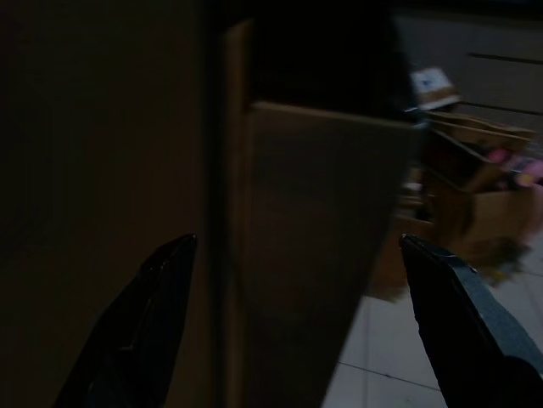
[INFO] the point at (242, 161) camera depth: 4.6 in
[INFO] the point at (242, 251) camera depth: 5.7 in
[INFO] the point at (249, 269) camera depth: 6.0 in
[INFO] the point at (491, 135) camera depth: 39.9 in
